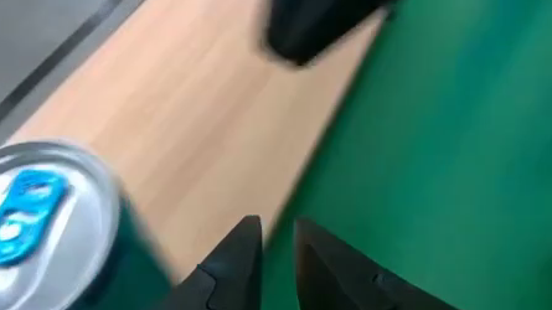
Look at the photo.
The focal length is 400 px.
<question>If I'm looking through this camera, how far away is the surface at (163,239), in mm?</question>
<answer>225mm</answer>
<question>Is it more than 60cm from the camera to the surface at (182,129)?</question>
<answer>No</answer>
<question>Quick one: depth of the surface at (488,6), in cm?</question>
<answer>39.6cm</answer>
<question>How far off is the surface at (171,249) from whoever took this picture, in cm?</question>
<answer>22.2cm</answer>
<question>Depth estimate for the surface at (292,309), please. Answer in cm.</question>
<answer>24.7cm</answer>
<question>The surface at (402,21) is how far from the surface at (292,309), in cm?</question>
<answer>28.2cm</answer>
